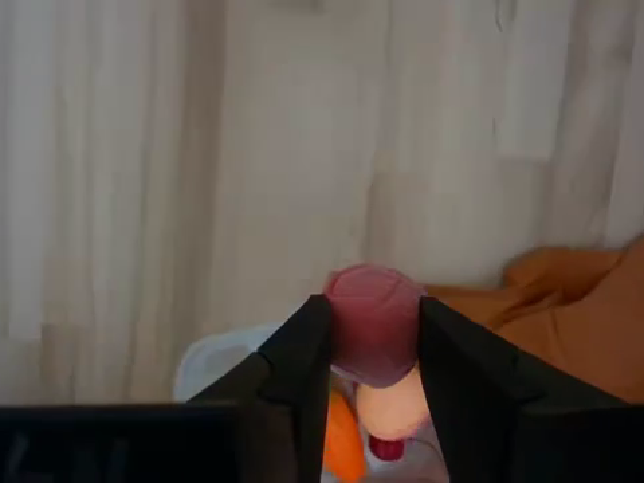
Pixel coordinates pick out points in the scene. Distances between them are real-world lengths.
**Question:** Can you measure the point at (269, 220) to the point at (601, 224)? No need to be exact. Tell me briefly.
**Answer:** 25 cm

**Question:** What's the depth of the point at (601, 224) in this frame? No need to be exact. Tell me briefly.
**Answer:** It's about 33 cm away.

**Question:** Let me know the depth of the point at (79, 256). No need to be exact. Tell me briefly.
**Answer:** I'd estimate 31 cm.

**Question:** Give the depth of the point at (269, 220) relative to the camera. No need to be exact. Tell me briefly.
**Answer:** It's 31 cm away.

**Question:** Camera-to-point at (196, 231) range? No need to be exact. Tell me briefly.
**Answer:** Around 31 cm.

**Question:** What depth would a depth sensor at the camera report for the point at (609, 105)? No need to be exact. Tell me briefly.
**Answer:** 32 cm from the camera.

**Question:** is the point at (385, 48) closer than 70 cm to the camera
**Answer:** yes

